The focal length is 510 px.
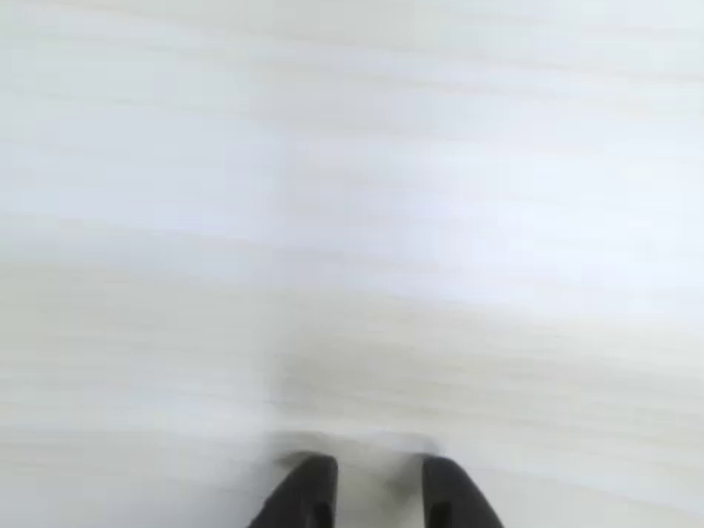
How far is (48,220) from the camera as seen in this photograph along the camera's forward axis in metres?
0.120

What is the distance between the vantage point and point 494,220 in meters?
0.126

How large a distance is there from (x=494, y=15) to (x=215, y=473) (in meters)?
0.127

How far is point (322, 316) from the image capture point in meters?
0.122

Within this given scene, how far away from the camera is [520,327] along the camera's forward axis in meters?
0.124

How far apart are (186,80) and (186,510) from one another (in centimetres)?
10.2

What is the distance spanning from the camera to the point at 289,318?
0.121 m

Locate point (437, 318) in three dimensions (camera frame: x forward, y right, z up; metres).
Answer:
(0.123, 0.020, -0.013)

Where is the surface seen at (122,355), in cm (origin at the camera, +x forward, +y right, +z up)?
(11.8, -5.5, -2.2)

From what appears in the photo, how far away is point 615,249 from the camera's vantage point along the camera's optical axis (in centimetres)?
12.7

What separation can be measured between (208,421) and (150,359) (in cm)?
2.0

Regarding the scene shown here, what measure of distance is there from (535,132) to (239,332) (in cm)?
8.5

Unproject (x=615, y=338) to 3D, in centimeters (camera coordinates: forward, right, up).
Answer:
(12.5, 6.3, -1.8)

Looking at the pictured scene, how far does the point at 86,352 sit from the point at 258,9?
3.56 inches

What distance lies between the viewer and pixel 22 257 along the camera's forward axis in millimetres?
119

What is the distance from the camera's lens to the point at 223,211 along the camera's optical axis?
0.123 metres

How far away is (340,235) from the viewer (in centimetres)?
12.4
